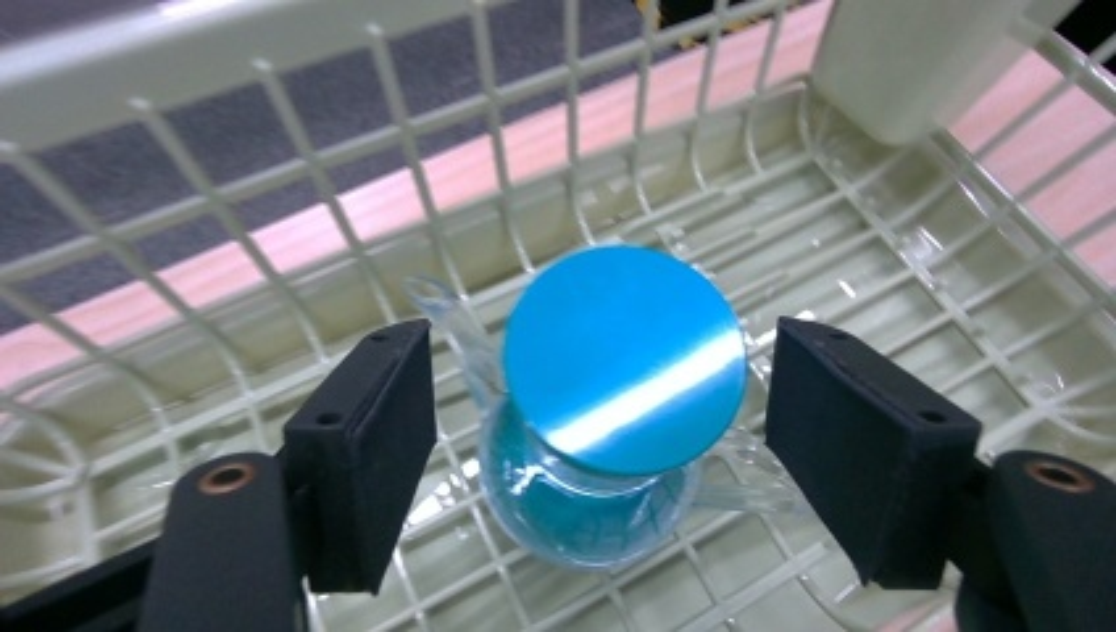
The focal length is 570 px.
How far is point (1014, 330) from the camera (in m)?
0.232
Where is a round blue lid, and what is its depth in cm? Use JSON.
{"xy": [625, 372], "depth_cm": 9.8}
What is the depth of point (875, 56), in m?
0.205
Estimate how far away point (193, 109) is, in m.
1.138
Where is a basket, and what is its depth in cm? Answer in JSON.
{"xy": [933, 243], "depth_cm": 25.1}
